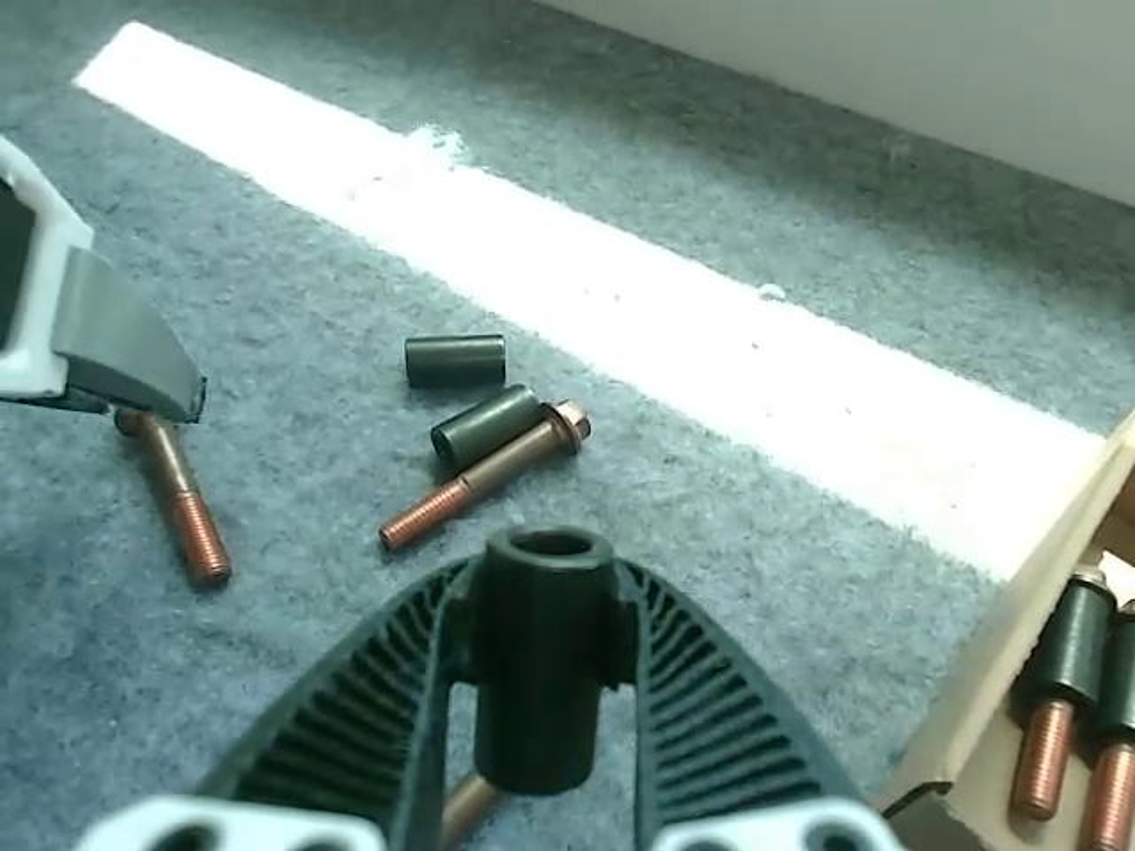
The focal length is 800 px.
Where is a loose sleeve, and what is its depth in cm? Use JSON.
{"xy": [456, 360], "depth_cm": 27.6}
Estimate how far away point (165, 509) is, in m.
0.245
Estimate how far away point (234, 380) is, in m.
0.280
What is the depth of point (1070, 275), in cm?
35.7
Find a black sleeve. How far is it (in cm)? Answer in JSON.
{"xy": [536, 681], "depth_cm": 11.7}
